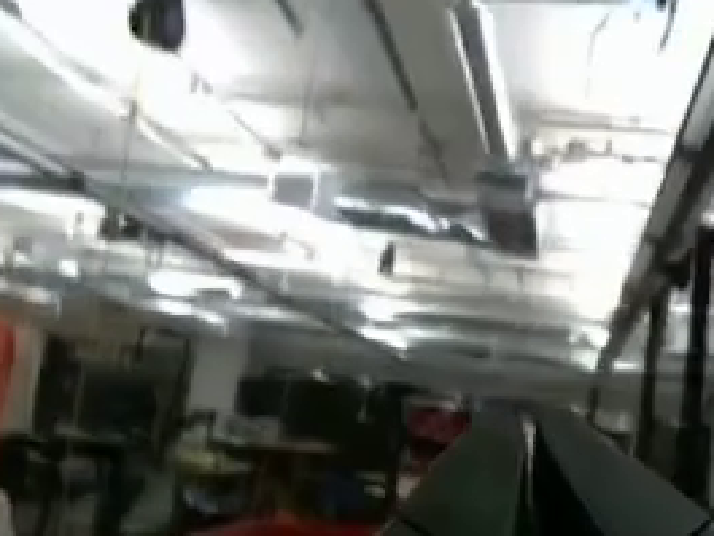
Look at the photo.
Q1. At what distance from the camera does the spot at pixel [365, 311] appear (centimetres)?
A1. About 575 centimeters.

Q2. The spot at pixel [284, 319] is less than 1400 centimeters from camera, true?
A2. Yes.

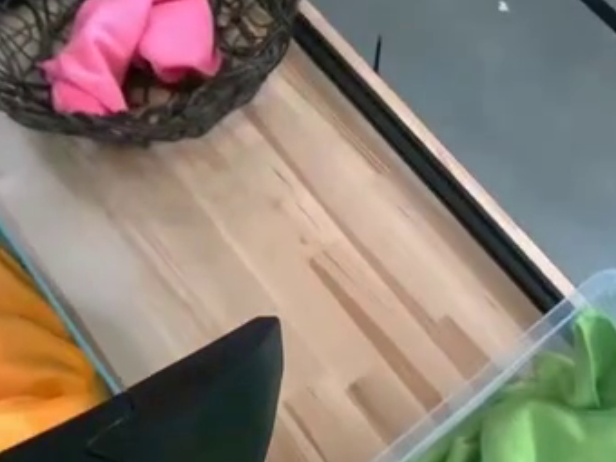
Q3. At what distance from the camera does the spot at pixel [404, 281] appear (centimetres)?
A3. About 54 centimeters.

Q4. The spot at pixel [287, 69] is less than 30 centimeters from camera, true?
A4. No.

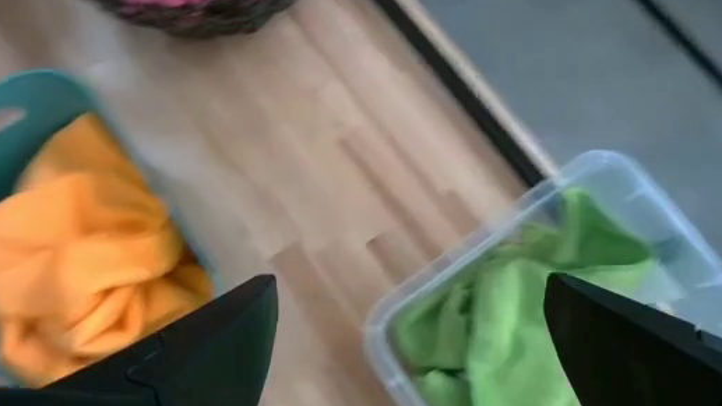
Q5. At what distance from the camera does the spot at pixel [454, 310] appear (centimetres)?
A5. About 39 centimeters.

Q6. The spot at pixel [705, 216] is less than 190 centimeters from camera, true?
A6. Yes.

